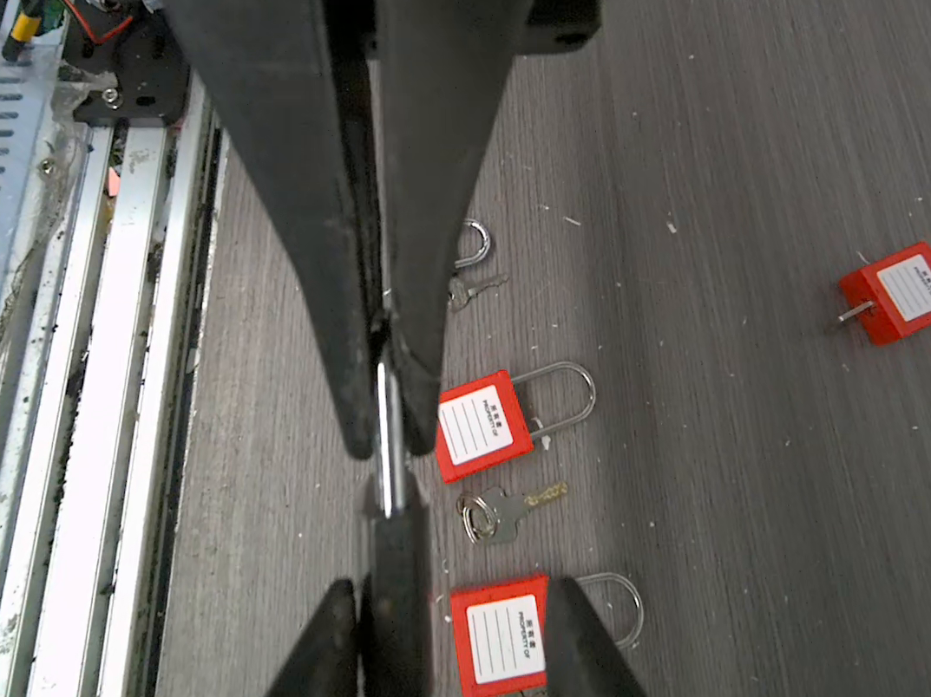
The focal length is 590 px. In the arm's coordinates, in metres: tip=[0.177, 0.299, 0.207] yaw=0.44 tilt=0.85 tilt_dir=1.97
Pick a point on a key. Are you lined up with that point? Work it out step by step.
Key: pixel (492, 511)
Spot straight below the gripper: (452, 604)
Error right in the picture ≈ 0.028 m
Error up in the picture ≈ 0.015 m
Picture right, in the arm's axes = (cos(yaw), sin(yaw)) = (cos(0.44), sin(0.44)) = (0.905, 0.426)
Picture up, in the arm's axes = (-sin(yaw), cos(yaw)) = (-0.426, 0.905)
Move = error right * picture right + error up * picture up = 0.028 * (0.905, 0.426) + 0.015 * (-0.426, 0.905) = (0.019, 0.026) m
Goal = tip + move = (0.177, 0.299) + (0.019, 0.026) = (0.196, 0.325) m
Length of the move = sqrt(0.019^2 + 0.026^2) = 0.032 m
Lined up (within 0.02 m)? 0.032 >= 0.02, so no
